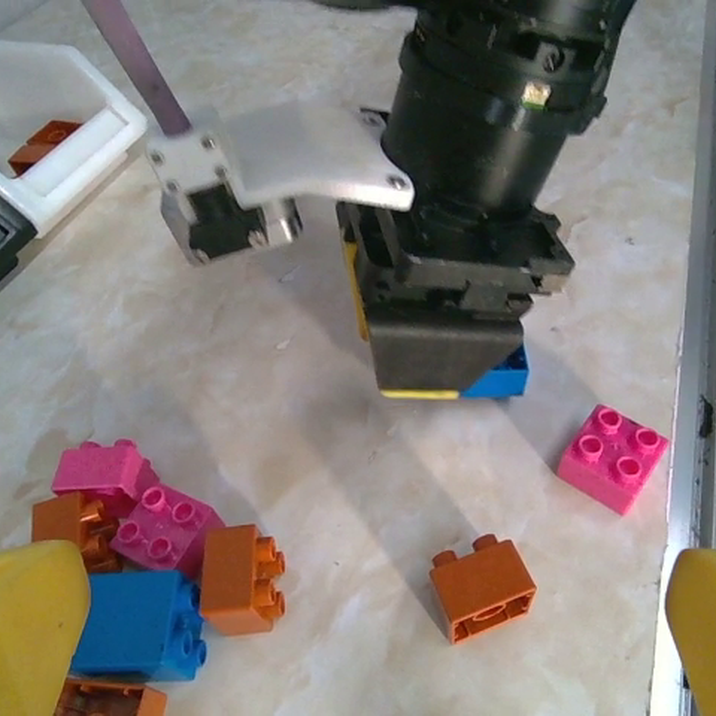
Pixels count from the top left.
Query: Trimming the image upward from its lower edge, which of the magenta brick near (610, 461) or the blue brick near (143, 625) is the first to be trimmed off?
Result: the blue brick
Query: Suppose the picture is mirrored left-to-right. Is the magenta brick near (610, 461) then to the right or left of the orange brick near (70, 518)?
Result: left
Query: If this photo were flipped upside down, would the orange-brown brick near (242, 603) appear below the magenta brick near (610, 461)?
Result: no
Query: Would you be wrong to say the blue brick near (143, 625) is in neither the centre nor the right of the picture?
Result: no
Query: If a strip of tape covers one side edge of the picture far enough to hide the magenta brick near (610, 461) but not the orange brick near (70, 518), which edge is it on: left or right?
Result: right
